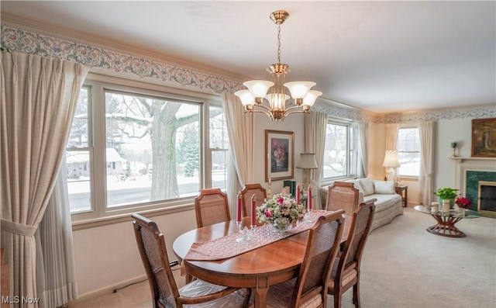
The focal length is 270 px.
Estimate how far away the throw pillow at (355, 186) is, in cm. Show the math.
Edge pixels: (347, 180), (363, 193)
Physical size: about 44.1 cm
Apparent size = sqrt((363 - 347)^2 + (193 - 180)^2) = 21 px
Depth = focal length * physical size / apparent size = 270 * 44.1 / 21 = 567.0 cm
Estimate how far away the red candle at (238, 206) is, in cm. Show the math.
Edge pixels: (239, 192), (238, 223)
Physical size: about 26.6 cm
Apparent size = sqrt((239 - 238)^2 + (223 - 192)^2) = 31 px
Depth = focal length * physical size / apparent size = 270 * 26.6 / 31 = 231.7 cm
